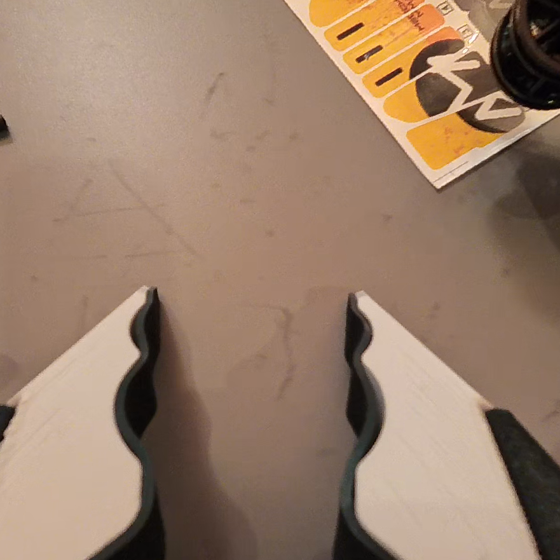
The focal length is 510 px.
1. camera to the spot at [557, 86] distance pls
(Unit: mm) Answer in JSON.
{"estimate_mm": 136}
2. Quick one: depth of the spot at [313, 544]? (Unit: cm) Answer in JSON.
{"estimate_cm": 13.2}
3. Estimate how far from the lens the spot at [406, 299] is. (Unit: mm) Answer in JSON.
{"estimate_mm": 159}
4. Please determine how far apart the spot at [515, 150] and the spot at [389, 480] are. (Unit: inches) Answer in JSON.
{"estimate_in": 5.5}
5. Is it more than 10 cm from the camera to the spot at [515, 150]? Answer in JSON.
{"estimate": true}
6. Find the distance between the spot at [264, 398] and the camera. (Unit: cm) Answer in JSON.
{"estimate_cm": 14.5}
